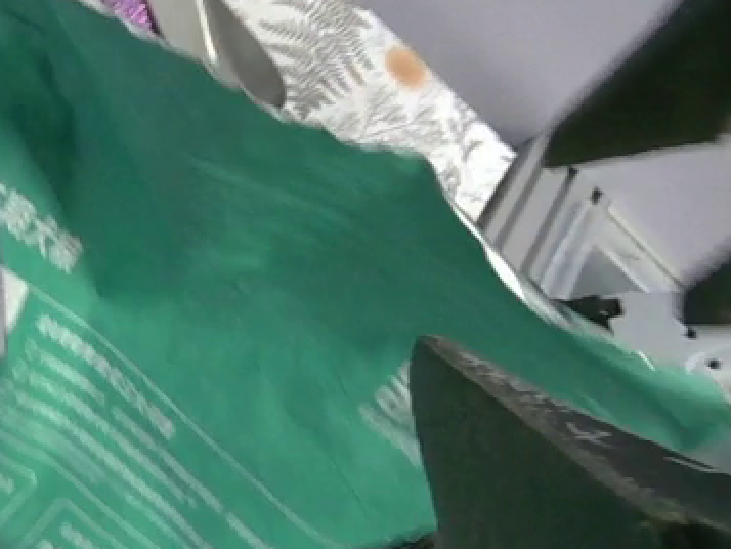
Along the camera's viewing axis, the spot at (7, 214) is 18 cm out.
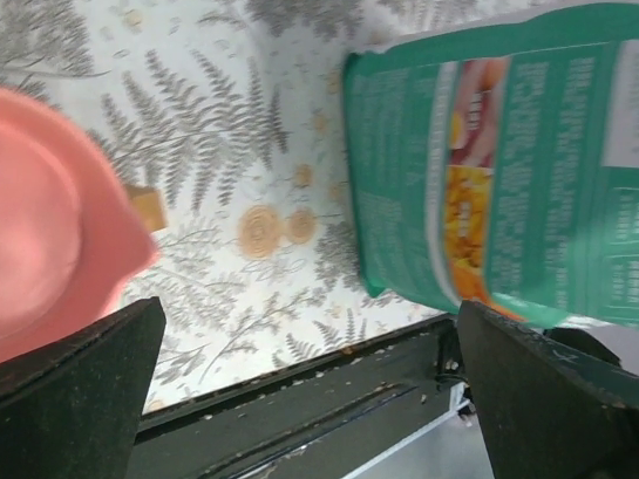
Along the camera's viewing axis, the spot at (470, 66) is 28 cm out.
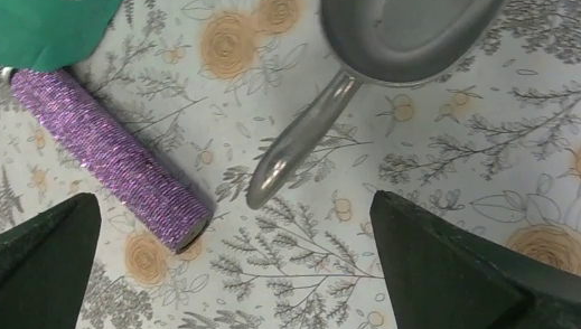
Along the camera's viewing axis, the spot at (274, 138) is 31 cm out.
